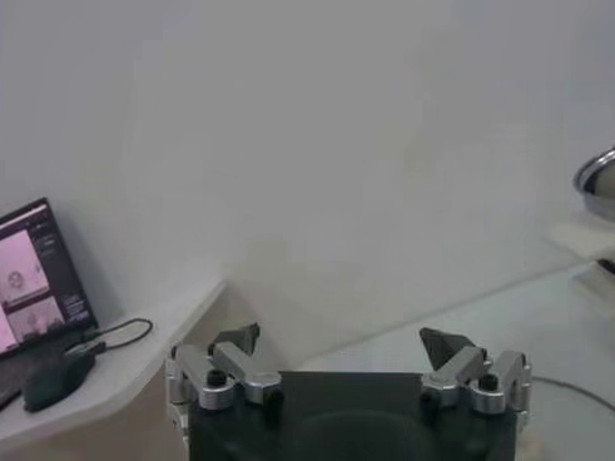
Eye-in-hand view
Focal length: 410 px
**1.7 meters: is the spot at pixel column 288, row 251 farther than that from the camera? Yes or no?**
No

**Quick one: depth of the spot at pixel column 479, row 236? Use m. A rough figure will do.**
0.67 meters

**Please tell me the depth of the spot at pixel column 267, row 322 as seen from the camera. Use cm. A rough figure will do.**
77 centimeters

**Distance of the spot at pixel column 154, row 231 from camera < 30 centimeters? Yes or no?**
No

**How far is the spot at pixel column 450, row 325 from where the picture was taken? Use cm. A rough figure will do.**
65 centimeters

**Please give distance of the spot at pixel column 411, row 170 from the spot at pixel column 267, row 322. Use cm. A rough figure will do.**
37 centimeters

